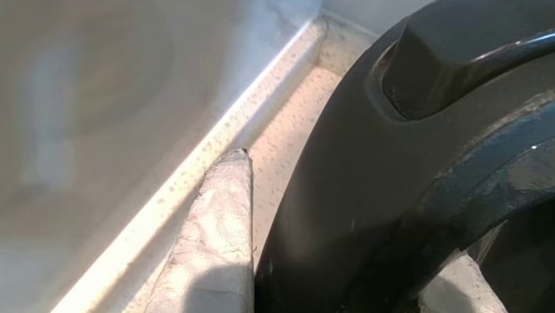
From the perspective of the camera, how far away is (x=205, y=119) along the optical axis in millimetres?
351

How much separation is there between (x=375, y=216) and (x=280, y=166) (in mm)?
336

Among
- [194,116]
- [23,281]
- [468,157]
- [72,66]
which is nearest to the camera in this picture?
[468,157]

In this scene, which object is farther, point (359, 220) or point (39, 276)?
point (39, 276)

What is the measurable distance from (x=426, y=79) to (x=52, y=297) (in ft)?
0.79

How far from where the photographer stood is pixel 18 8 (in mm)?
153

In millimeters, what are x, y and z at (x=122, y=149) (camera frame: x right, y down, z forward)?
(-77, -3, 261)

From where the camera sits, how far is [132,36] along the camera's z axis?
0.22 metres

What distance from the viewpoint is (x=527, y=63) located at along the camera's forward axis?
7.8 centimetres

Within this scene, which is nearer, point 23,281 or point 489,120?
point 489,120

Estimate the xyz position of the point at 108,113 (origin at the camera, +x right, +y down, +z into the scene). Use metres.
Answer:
(-0.075, -0.019, 0.233)

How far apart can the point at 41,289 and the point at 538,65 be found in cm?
23.9

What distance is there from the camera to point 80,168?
0.23 meters

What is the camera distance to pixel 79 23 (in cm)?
18.4

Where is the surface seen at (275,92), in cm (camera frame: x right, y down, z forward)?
(-0.1, -5.0, 42.1)

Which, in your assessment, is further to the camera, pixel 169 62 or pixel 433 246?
pixel 169 62

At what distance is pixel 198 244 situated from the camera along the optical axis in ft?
0.33

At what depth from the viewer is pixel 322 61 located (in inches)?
19.28

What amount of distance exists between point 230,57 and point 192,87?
47 mm

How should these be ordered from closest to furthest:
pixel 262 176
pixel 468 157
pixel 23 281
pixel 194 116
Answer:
pixel 468 157 < pixel 23 281 < pixel 194 116 < pixel 262 176

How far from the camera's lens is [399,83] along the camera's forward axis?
88mm
